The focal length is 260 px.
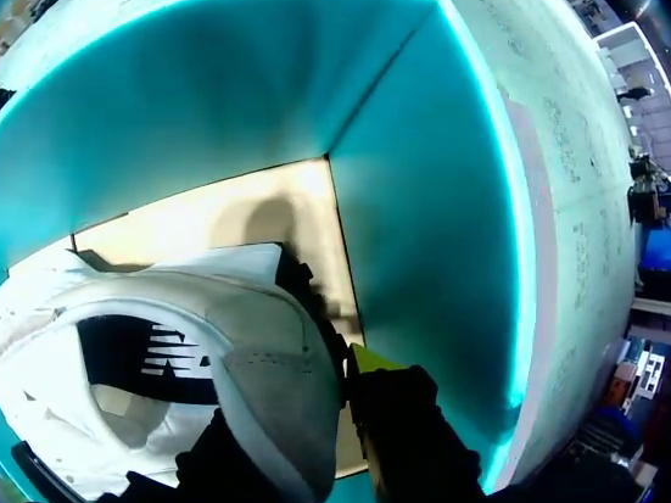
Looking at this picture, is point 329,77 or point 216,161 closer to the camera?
point 329,77

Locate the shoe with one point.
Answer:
(225, 336)

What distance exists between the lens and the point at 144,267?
0.140 m

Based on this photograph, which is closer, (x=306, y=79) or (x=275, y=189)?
(x=306, y=79)

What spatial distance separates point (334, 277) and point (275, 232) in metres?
0.048

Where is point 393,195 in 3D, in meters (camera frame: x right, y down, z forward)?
(0.023, -0.022, 0.097)

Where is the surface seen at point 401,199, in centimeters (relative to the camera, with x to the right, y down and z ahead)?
(2.5, -1.9, 9.3)

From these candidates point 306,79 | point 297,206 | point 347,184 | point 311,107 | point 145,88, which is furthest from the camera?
point 297,206

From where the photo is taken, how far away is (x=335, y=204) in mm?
167

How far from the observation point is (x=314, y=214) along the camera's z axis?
165mm

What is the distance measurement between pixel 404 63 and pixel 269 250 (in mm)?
108

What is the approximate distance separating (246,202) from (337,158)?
6.3 centimetres

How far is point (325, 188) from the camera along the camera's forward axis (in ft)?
0.542

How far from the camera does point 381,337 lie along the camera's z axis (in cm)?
14.6

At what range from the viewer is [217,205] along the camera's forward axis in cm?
15.0

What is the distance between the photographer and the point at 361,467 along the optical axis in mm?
184

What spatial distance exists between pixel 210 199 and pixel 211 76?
0.348 feet

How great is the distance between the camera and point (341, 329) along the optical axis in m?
0.174
